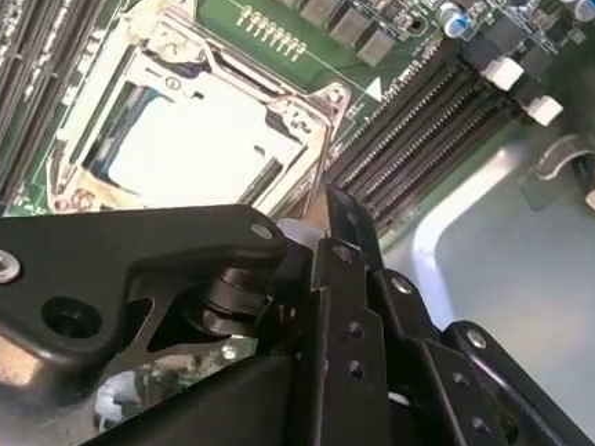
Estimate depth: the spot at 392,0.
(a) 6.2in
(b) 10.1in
a
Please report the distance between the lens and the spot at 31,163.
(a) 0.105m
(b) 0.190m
b
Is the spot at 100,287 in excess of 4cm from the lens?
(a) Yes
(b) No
a
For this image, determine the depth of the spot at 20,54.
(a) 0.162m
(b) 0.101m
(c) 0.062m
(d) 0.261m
a
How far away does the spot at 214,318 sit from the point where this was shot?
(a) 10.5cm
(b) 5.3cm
a
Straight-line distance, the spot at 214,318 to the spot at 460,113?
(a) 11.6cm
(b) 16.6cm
a
